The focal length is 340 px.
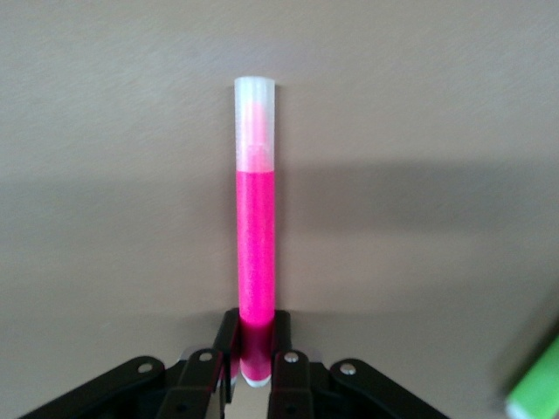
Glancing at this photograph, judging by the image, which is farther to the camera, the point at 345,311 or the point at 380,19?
the point at 345,311

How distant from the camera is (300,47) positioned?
0.435 ft

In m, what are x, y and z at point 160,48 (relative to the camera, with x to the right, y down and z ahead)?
(-0.049, -0.065, 0.135)

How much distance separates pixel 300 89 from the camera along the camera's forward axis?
5.35 inches

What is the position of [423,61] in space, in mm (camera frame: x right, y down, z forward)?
(56, -59, 132)

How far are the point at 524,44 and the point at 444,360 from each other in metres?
0.140

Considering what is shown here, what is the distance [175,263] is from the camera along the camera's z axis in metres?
0.155

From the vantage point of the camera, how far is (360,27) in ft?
0.426

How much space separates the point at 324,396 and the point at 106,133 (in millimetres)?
133

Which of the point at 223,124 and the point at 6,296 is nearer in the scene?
the point at 223,124

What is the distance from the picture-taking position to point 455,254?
0.149m

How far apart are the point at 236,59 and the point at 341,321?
124 mm

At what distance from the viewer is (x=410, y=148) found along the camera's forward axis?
13.9 centimetres

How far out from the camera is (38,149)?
0.480 ft

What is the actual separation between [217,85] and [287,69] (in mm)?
29

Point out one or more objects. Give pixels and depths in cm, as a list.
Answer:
- magenta pen (255, 253): 13.5 cm

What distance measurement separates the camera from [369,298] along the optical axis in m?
0.155
